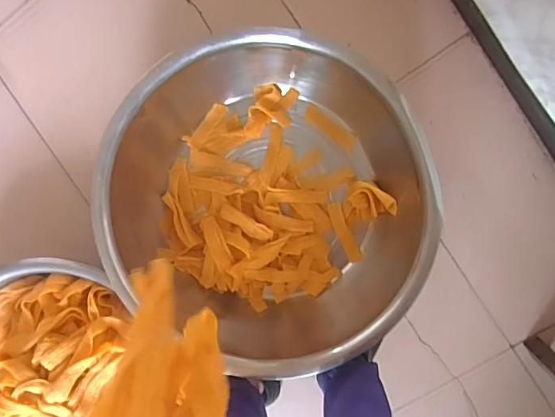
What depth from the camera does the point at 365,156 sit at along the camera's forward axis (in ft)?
3.066

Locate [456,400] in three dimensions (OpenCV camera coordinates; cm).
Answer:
(38.9, 41.7, 98.9)

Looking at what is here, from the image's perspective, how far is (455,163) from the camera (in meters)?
0.941

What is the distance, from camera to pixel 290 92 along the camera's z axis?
0.944 m

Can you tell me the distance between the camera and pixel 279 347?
107.4cm

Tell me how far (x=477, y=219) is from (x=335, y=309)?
356 millimetres

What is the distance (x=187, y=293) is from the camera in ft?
3.314

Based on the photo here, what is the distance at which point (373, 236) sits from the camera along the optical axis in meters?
0.946

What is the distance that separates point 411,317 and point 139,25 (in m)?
0.867

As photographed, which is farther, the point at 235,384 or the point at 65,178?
the point at 65,178

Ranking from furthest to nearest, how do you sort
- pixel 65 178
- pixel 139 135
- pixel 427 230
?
pixel 65 178 → pixel 139 135 → pixel 427 230

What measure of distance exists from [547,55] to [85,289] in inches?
36.37

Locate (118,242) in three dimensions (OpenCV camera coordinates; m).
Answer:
(-0.351, 0.075, 0.977)

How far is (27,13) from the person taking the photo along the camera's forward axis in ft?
3.176

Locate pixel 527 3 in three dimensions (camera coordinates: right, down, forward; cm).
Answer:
(38.5, -31.6, 70.1)

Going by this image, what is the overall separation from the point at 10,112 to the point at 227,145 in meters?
0.511

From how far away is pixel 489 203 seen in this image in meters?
0.945

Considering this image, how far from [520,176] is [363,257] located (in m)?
0.357

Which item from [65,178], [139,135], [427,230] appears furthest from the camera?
[65,178]

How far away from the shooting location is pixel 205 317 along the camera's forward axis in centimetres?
54.6

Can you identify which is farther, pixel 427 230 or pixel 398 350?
pixel 398 350

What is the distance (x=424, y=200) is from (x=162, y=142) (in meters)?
0.548
